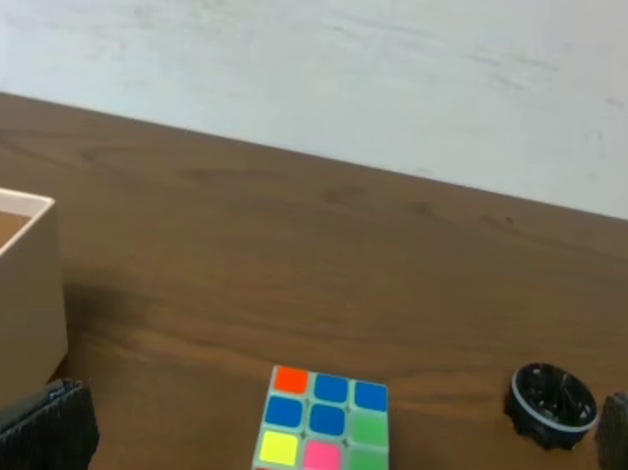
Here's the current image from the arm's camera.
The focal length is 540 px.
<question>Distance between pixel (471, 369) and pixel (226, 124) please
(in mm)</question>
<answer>377 millimetres.</answer>
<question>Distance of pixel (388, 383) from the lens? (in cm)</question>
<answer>33.5 centimetres.</answer>
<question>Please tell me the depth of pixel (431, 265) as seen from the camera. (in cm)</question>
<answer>45.7 centimetres.</answer>
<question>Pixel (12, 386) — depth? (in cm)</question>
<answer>25.3 centimetres.</answer>
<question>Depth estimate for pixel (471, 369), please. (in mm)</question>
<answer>357 millimetres.</answer>
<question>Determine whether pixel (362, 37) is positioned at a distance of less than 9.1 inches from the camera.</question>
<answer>No.</answer>
